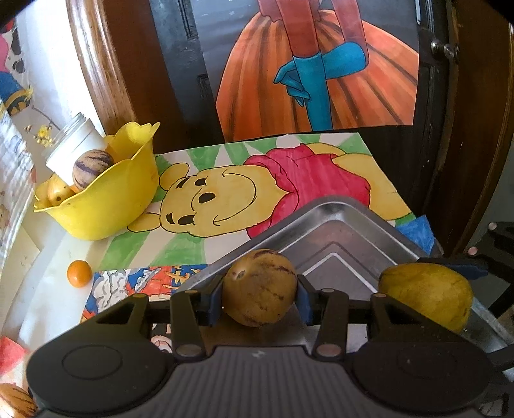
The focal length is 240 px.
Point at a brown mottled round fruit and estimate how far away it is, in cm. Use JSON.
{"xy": [259, 283], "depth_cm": 12.2}
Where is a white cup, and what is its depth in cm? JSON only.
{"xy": [79, 137], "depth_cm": 20.5}
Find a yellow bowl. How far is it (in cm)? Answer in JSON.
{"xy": [122, 192], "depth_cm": 24.0}
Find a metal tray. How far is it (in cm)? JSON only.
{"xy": [334, 241], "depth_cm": 21.0}
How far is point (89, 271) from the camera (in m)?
0.23
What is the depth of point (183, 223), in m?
0.28
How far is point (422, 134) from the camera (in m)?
0.61
